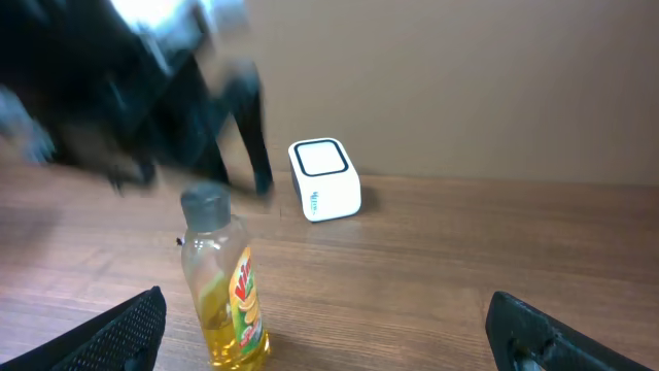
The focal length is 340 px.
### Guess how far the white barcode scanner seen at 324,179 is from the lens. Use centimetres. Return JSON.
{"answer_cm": 48.1}

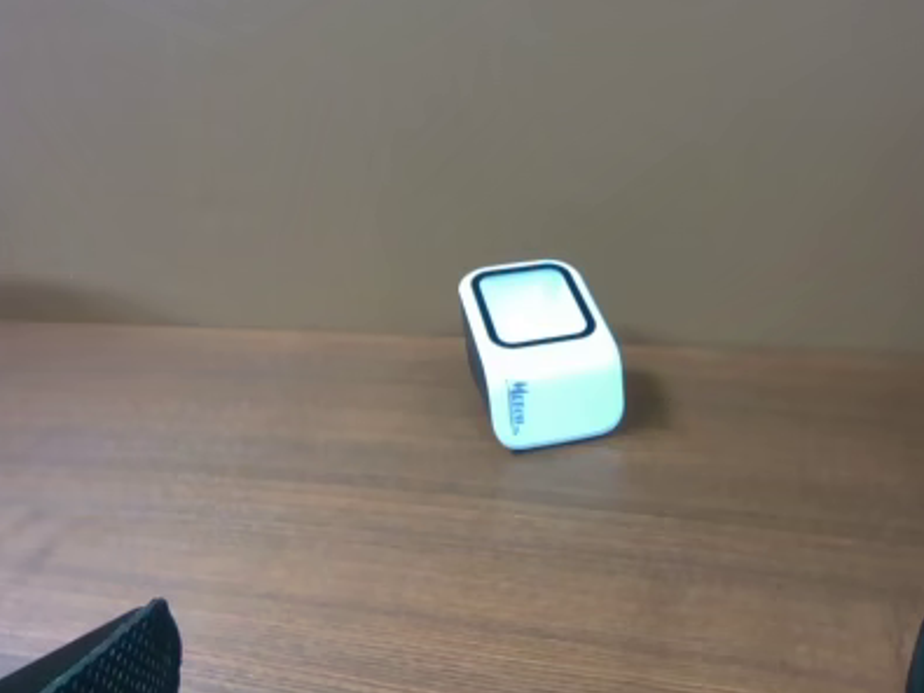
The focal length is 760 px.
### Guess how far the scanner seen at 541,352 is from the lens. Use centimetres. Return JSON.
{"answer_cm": 48.4}

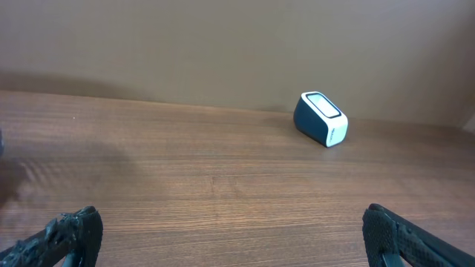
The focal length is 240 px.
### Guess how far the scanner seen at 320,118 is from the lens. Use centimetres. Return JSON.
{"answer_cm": 53.3}

